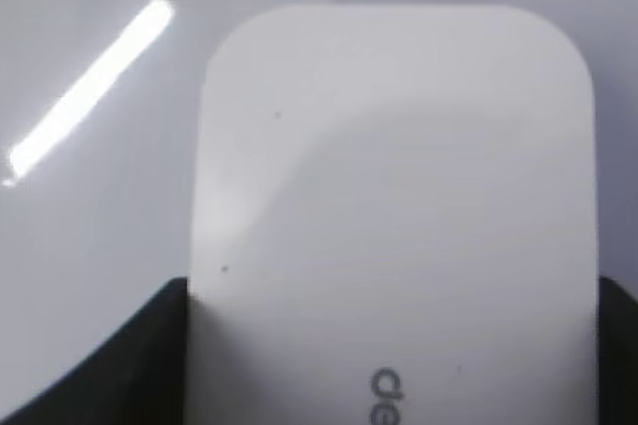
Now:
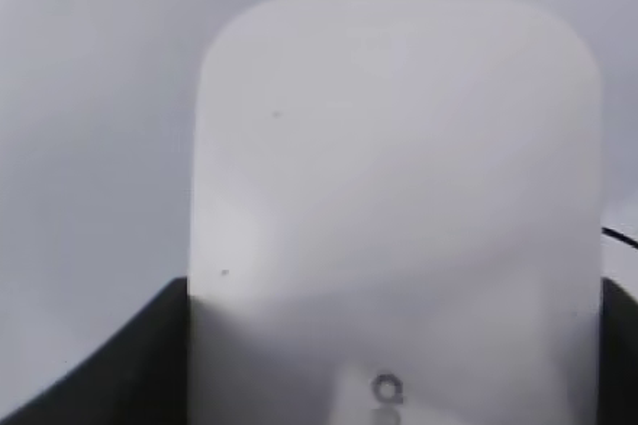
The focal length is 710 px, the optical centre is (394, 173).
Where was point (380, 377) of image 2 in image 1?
moved
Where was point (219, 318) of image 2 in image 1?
moved
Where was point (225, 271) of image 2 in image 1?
moved
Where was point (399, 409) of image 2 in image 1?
moved
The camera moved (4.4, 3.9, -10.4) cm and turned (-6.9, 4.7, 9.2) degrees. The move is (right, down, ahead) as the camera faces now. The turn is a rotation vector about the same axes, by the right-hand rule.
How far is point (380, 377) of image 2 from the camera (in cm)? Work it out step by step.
Same point in image 1: it moved, so can't triangulate
Estimated depth ≈ 10.4 cm
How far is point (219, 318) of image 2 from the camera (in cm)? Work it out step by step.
Same point in image 1: it moved, so can't triangulate
Estimated depth ≈ 10.6 cm
